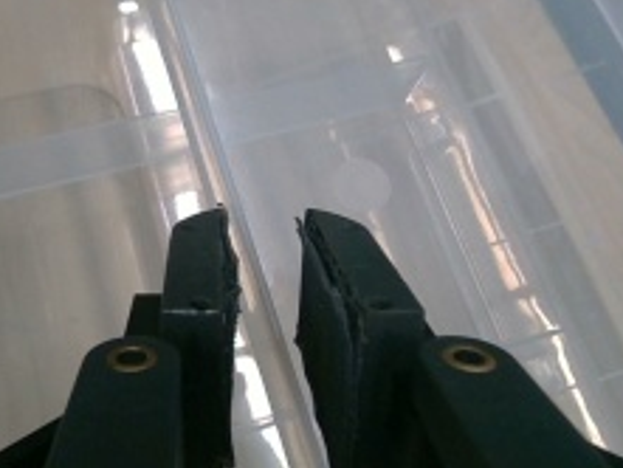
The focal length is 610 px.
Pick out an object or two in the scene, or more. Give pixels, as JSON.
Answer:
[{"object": "lid", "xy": [257, 266]}]

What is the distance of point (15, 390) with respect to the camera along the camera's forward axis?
25.5cm

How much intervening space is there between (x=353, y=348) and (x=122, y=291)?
0.221m

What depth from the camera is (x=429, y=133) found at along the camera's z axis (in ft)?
1.126

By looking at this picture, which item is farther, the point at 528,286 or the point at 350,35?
the point at 350,35

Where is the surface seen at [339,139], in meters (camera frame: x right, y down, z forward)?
(0.013, -0.050, 0.329)

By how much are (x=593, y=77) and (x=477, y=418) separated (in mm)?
361

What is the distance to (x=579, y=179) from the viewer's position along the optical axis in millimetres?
354

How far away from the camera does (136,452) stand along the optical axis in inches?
2.19

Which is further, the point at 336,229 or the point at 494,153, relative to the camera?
the point at 494,153

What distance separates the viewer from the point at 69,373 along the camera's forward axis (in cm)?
26.3

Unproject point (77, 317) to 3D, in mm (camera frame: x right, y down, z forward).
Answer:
(-109, 39, 271)

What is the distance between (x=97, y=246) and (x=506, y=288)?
0.665ft

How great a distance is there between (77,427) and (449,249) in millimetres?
281

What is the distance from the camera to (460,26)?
1.218ft

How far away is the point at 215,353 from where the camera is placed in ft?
0.259

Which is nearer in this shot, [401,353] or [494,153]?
[401,353]

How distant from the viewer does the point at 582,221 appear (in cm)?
34.6
